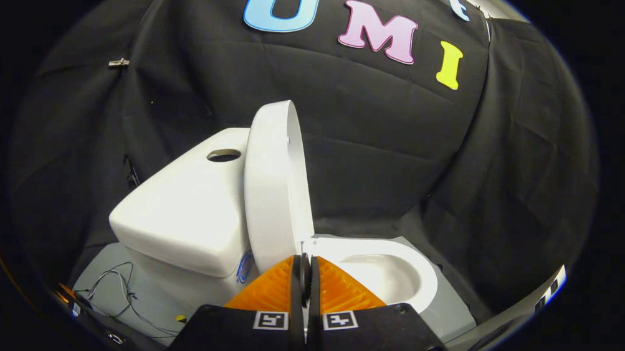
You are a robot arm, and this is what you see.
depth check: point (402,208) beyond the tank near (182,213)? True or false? True.
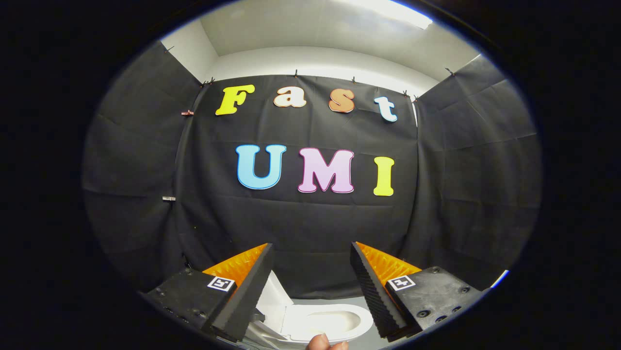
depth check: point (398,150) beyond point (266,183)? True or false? True.
